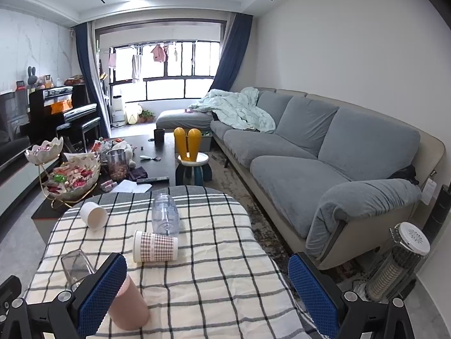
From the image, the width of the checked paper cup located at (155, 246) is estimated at 5.9 centimetres.
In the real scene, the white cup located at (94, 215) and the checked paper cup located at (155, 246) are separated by 21.4 centimetres, point to point.
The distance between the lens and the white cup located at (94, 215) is 46.2 centimetres.
